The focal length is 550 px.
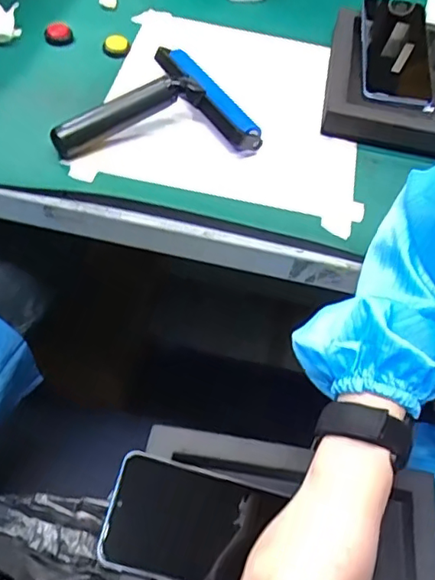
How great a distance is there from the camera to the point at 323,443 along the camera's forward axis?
345 mm

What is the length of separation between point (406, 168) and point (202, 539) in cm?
52.0

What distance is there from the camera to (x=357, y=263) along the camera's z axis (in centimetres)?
47.7

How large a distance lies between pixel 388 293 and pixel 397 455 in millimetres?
102

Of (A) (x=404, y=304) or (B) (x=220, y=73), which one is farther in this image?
(B) (x=220, y=73)

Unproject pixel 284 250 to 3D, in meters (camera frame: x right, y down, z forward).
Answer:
(0.059, -0.034, 0.483)

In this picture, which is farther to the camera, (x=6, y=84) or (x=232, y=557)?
(x=6, y=84)

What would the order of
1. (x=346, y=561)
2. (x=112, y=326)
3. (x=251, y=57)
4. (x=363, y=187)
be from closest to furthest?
(x=346, y=561)
(x=363, y=187)
(x=251, y=57)
(x=112, y=326)

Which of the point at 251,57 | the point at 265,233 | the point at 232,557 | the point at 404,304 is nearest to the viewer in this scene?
the point at 404,304

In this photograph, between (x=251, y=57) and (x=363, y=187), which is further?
(x=251, y=57)

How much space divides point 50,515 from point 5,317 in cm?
23.5

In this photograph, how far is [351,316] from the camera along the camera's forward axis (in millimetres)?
357

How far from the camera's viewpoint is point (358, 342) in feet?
1.149

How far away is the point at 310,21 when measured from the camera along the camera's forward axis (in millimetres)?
791

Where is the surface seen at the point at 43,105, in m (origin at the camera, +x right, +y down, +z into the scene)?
(-0.180, -0.191, 0.576)

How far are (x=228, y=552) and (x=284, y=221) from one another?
27.7 cm

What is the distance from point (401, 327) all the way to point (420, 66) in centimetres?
79.9

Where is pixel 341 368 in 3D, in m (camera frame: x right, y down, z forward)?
(0.081, 0.051, 0.357)

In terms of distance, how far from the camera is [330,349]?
0.355 meters

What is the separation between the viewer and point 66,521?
0.442 m

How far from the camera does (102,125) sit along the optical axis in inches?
21.02

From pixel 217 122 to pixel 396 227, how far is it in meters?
0.235

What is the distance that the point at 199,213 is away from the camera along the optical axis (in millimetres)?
478
